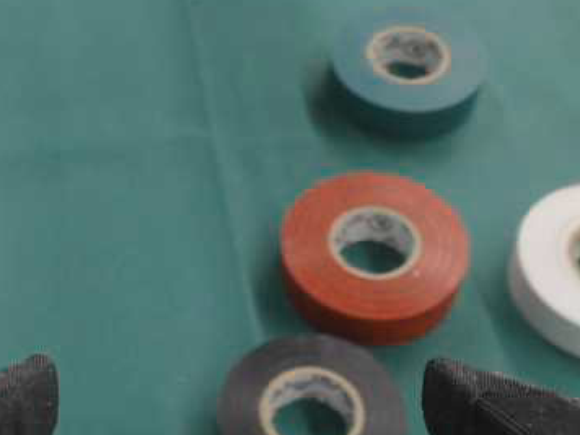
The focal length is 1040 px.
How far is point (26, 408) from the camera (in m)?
0.15
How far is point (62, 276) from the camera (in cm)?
41.8
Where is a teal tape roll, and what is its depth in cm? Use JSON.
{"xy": [408, 64], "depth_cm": 49.2}
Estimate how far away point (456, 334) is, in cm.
40.8
